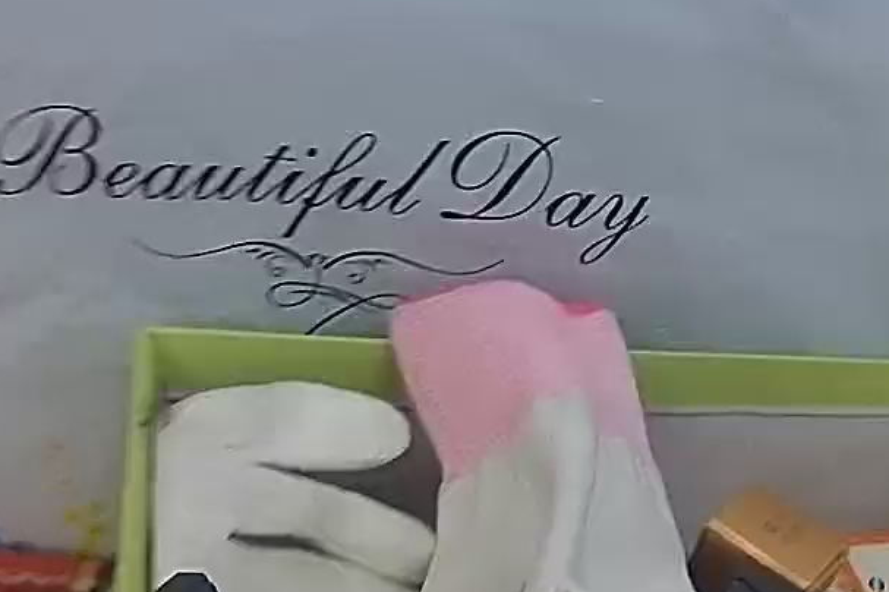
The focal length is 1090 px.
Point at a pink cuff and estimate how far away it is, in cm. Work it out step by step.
Location: (482, 355)
Endpoints: (412, 397), (566, 337)
Apparent size = sqrt((566 - 412)^2 + (397 - 337)^2) = 165 px
True size: about 4.1 cm
Depth = focal length * true size / apparent size = 1090 * 4.1 / 165 = 27.1 cm
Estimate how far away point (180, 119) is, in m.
0.26
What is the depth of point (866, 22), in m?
0.27
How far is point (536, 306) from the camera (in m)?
0.27
